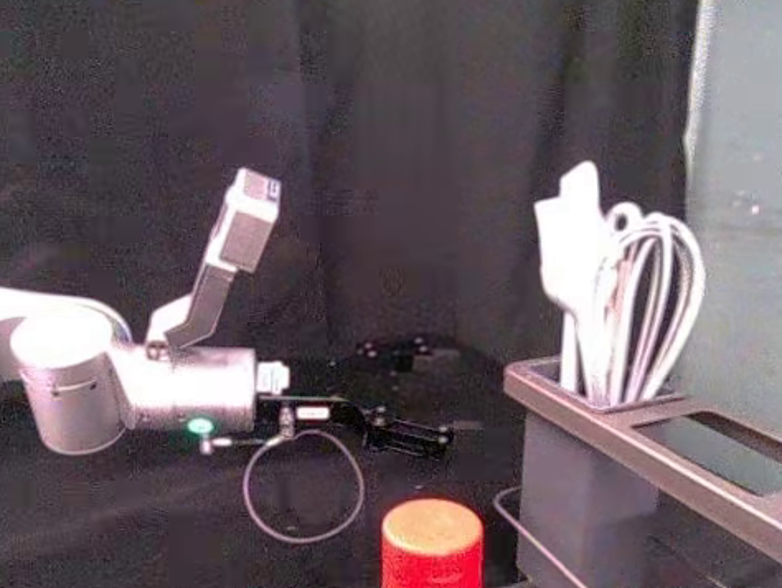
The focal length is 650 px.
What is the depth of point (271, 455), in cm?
59.6
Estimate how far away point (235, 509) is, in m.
0.514
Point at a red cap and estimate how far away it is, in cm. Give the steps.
Location: (431, 535)
Edge pixels: (381, 559), (482, 559)
Size in the image = 482 - 381 = 101 px
Real size: about 2.8 cm
Distance from the camera = focal length * real size / size in the image = 650 * 2.8 / 101 = 18.0 cm
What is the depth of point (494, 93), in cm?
83.0
